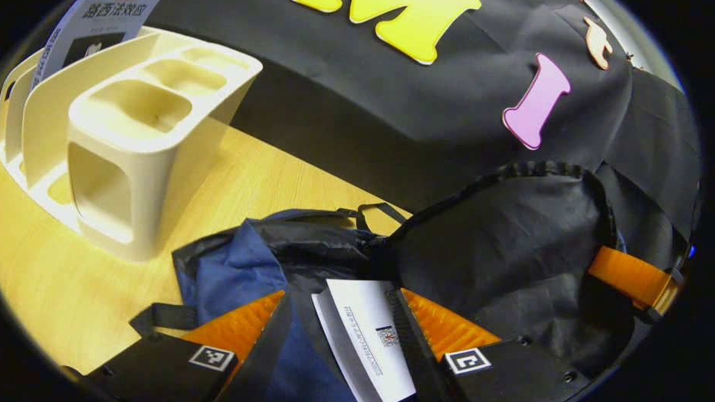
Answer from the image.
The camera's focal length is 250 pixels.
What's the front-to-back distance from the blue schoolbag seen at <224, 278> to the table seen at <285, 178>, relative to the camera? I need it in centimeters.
~26.2 cm
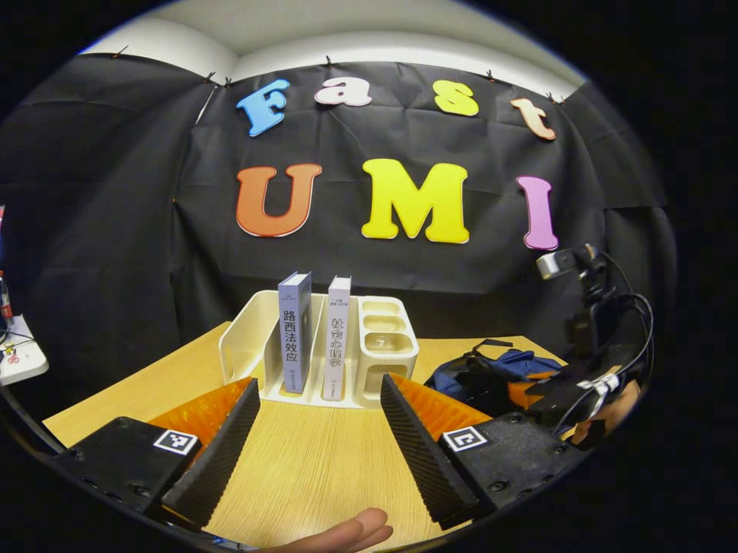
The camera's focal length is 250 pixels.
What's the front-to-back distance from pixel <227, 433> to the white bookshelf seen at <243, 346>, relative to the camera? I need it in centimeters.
~35.3 cm
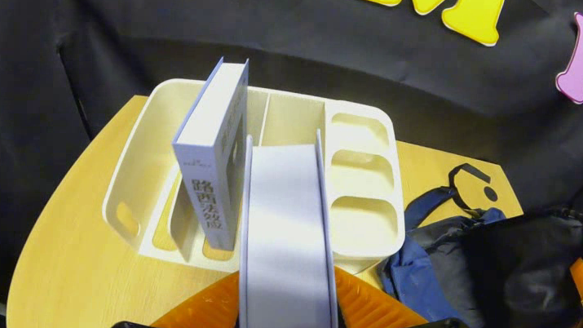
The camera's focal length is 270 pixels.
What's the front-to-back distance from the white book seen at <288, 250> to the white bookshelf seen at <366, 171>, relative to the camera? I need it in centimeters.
~21.6 cm
